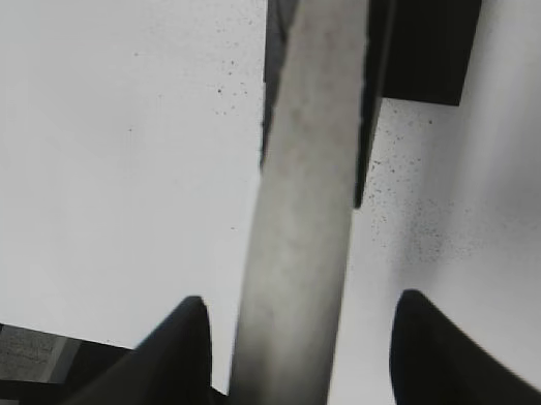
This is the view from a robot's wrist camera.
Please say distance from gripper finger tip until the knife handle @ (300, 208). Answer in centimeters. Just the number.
5.3
